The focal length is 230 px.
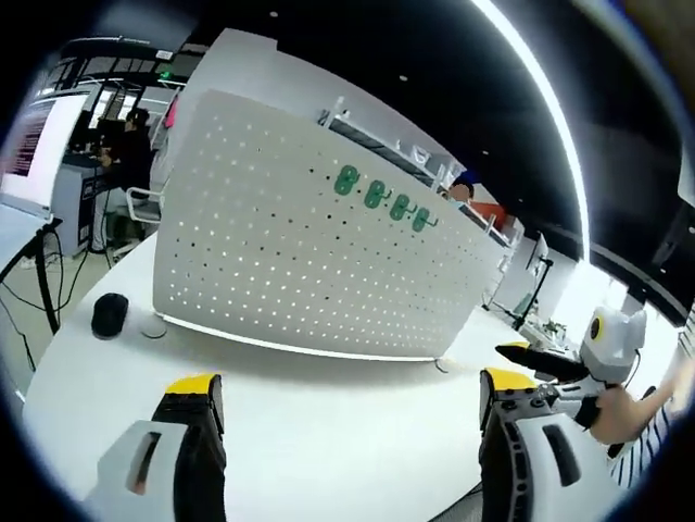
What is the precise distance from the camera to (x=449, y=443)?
1.002 ft

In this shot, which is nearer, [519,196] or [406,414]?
[406,414]

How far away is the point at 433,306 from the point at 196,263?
0.477 m

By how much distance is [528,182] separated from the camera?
265.0 centimetres

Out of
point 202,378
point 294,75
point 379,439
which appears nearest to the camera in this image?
point 202,378

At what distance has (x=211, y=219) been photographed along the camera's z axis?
27.4cm

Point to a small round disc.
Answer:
(153,326)

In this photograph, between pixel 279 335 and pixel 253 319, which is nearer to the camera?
pixel 253 319

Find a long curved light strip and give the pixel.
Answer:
(557, 109)

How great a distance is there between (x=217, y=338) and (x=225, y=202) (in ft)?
0.753

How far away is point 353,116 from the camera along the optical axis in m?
2.484

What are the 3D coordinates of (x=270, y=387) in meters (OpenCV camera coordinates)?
(-0.121, 0.184, 0.306)

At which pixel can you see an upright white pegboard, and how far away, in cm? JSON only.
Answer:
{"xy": [304, 272], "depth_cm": 35.5}

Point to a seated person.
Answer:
(130, 158)

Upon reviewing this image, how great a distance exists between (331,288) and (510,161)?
11.533 ft

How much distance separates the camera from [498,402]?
0.216ft

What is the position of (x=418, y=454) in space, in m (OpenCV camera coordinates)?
(0.113, 0.302, 0.270)

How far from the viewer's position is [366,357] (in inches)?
19.14

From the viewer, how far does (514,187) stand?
304.9cm

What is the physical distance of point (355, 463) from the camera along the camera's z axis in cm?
22.9

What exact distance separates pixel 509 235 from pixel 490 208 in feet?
2.499
